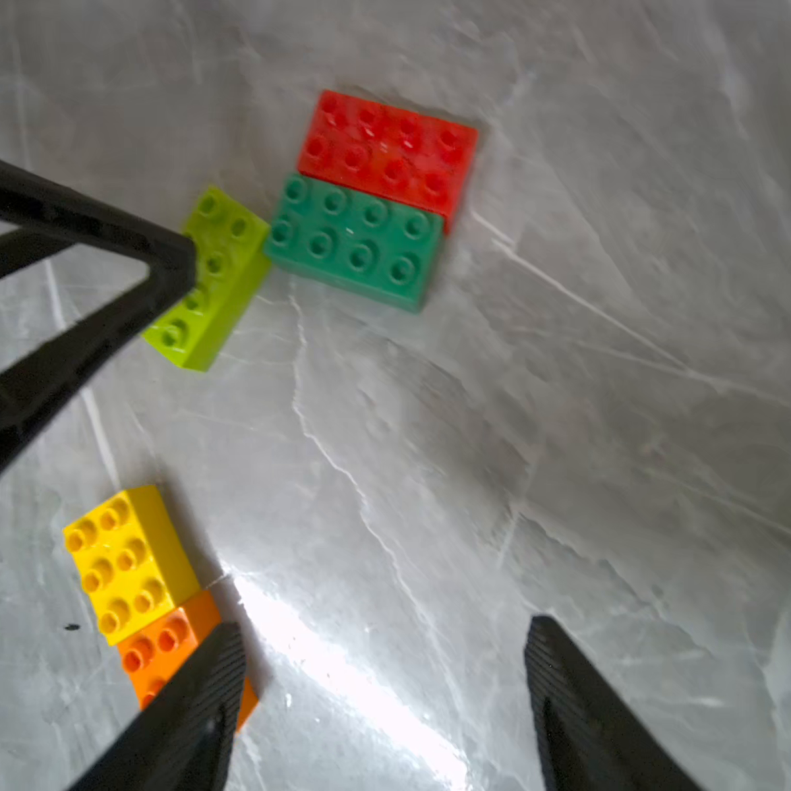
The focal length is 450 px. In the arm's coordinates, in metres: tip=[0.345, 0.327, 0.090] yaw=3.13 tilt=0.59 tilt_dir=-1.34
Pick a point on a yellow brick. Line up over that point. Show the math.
Yellow brick: pixel (127, 562)
Where the gripper would land: (409, 554)
Offset right in the image ≈ -0.109 m
Offset up in the image ≈ -0.004 m
Image right, in the arm's axes = (cos(yaw), sin(yaw)) = (cos(3.13), sin(3.13)) = (-1.000, 0.012)
Image up, in the arm's axes = (-sin(yaw), cos(yaw)) = (-0.012, -1.000)
Move = offset right × image right + offset up × image up = -0.109 × (-1.000, 0.012) + (-0.004) × (-0.012, -1.000) = (0.109, 0.003) m
Goal = tip + move = (0.345, 0.327) + (0.109, 0.003) = (0.454, 0.330) m
Length of the move = √(0.109² + 0.003²) = 0.109 m
Lined up to begin with (within 0.02 m)? 0.109 ≥ 0.02, so no
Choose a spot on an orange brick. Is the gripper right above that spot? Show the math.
Orange brick: pixel (169, 651)
Where the gripper would land: (409, 554)
Offset right in the image ≈ -0.090 m
Offset up in the image ≈ -0.033 m
Image right, in the arm's axes = (cos(yaw), sin(yaw)) = (cos(3.13), sin(3.13)) = (-1.000, 0.012)
Image up, in the arm's axes = (-sin(yaw), cos(yaw)) = (-0.012, -1.000)
Move = offset right × image right + offset up × image up = -0.090 × (-1.000, 0.012) + (-0.033) × (-0.012, -1.000) = (0.090, 0.032) m
Goal = tip + move = (0.345, 0.327) + (0.090, 0.032) = (0.435, 0.359) m
Length of the move = √(0.090² + 0.032²) = 0.096 m
Lined up (within 0.02 m)? 0.096 ≥ 0.02, so no
